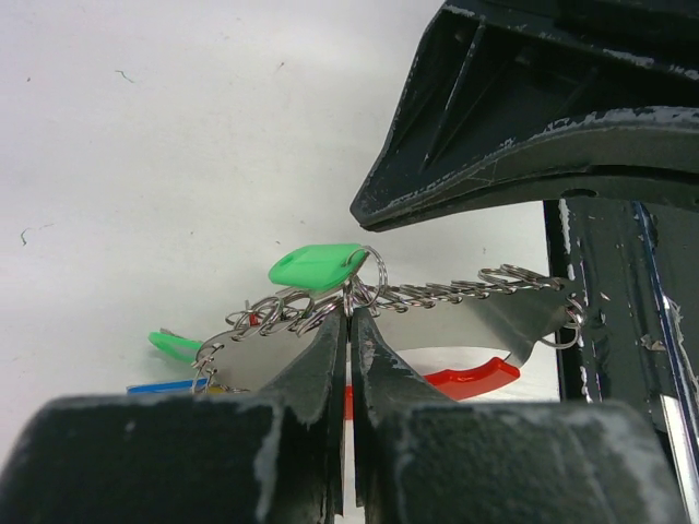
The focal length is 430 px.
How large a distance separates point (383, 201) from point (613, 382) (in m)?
0.186

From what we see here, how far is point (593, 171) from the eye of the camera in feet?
0.375

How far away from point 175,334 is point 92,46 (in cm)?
23.3

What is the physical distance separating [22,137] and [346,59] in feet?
0.754

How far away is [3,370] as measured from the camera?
197 mm

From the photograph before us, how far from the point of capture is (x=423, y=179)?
144 mm

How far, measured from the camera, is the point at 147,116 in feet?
0.923

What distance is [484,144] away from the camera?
0.424 feet

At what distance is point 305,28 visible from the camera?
0.350 meters

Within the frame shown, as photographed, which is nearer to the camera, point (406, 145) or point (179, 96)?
point (406, 145)

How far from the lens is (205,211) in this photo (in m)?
0.254

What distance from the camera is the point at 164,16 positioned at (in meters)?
0.330

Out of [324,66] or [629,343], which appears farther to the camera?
[324,66]

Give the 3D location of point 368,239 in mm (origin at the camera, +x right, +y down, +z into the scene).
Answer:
(8, -13, 263)

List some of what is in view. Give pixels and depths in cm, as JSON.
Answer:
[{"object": "green-tagged key", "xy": [316, 265], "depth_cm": 14.7}]

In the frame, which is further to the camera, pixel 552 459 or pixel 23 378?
pixel 23 378

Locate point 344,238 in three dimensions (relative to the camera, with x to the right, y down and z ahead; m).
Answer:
(-0.007, -0.014, 0.261)

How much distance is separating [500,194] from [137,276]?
191 millimetres
